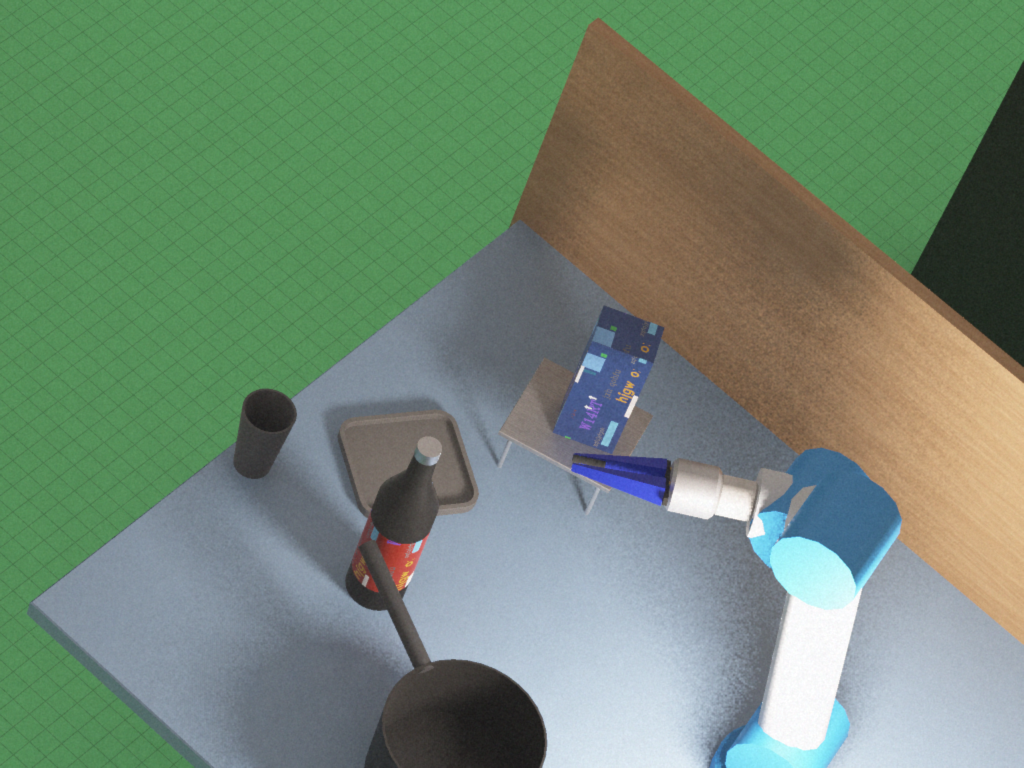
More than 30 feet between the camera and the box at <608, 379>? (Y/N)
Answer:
N
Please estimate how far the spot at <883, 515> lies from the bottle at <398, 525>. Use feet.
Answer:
2.0 feet
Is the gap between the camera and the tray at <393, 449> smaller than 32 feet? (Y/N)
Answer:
Y
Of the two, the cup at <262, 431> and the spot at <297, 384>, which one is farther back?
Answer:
the spot at <297, 384>
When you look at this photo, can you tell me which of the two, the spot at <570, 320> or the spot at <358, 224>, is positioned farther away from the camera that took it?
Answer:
the spot at <358, 224>
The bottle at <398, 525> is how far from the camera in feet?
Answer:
15.9 feet
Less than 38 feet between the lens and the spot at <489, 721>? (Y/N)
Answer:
Y
